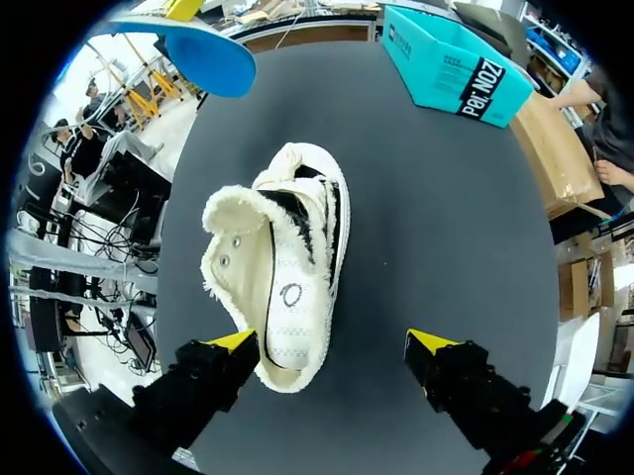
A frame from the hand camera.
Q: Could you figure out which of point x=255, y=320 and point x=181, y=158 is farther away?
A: Point x=181, y=158
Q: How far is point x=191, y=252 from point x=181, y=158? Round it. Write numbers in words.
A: Twenty centimetres
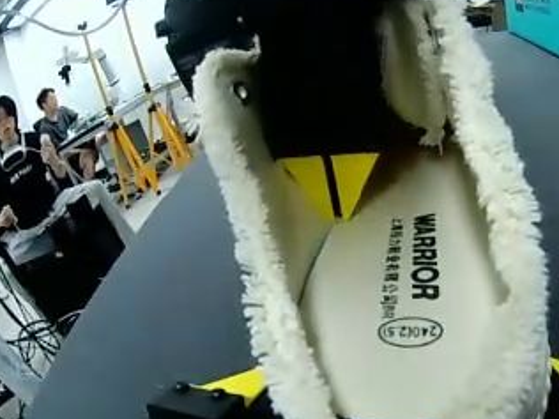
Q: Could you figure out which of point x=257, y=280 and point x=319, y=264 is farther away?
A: Point x=319, y=264
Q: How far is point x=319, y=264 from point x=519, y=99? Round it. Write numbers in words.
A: Twenty-six centimetres
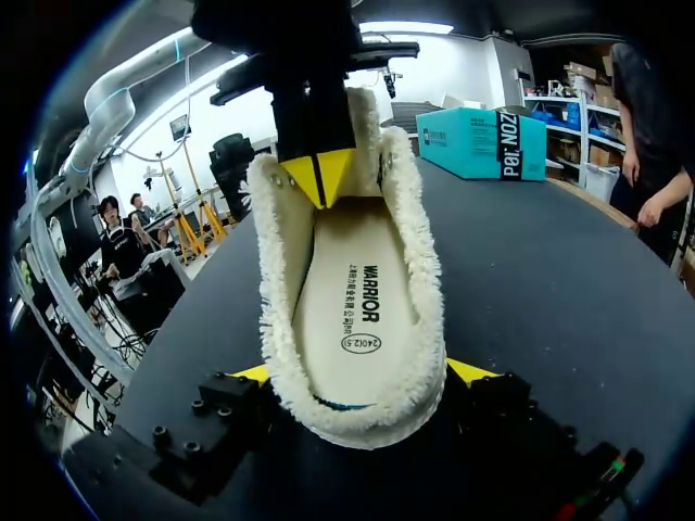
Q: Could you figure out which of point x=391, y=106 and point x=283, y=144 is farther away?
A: Point x=391, y=106
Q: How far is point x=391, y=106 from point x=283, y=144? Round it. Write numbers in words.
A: Three hundred thirty-one centimetres
